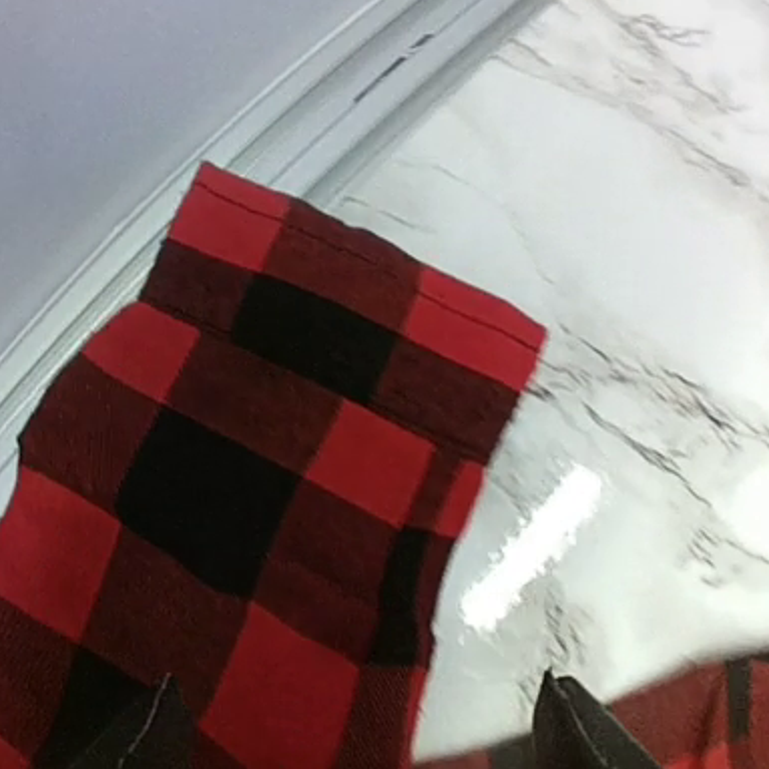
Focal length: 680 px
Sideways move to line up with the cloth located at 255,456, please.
2.7 cm to the left.
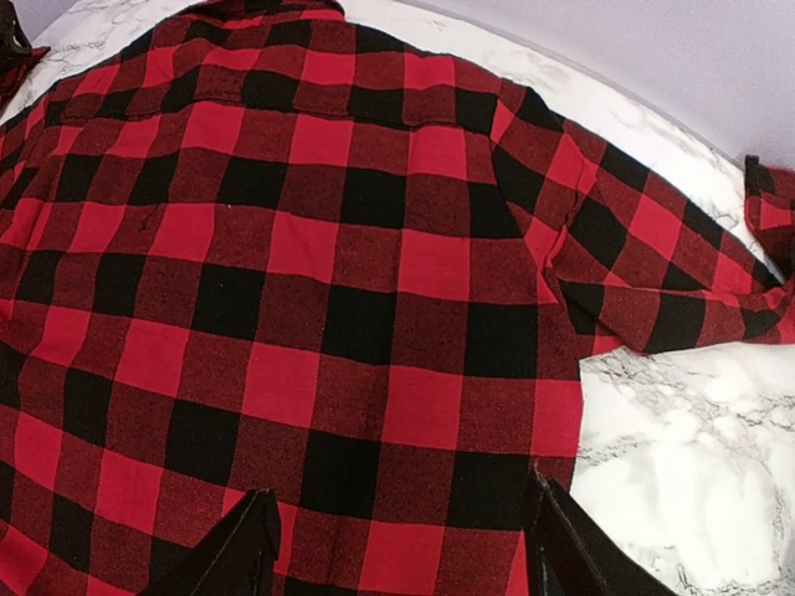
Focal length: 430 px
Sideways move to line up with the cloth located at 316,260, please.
4.1 cm to the left.
